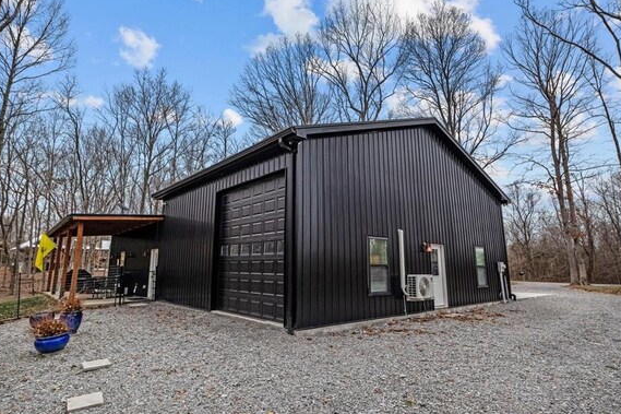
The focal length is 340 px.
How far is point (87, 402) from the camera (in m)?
3.406
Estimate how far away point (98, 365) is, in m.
4.578
